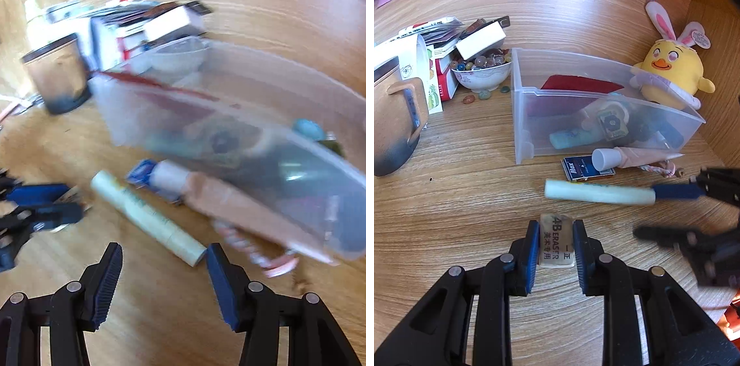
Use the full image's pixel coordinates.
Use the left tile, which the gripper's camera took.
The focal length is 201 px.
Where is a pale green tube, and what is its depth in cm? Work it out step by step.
Position in the image: (153, 222)
Endpoints: (139, 228), (154, 208)
Apparent size = sqrt((154 - 139)^2 + (228 - 208)^2) = 25 px
Physical size ≈ 1.7 cm
Distance = focal length * physical size / apparent size = 201 * 1.7 / 25 = 13.7 cm
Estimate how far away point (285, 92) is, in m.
0.179
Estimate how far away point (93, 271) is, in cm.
8.2
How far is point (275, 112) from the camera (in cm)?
20.6
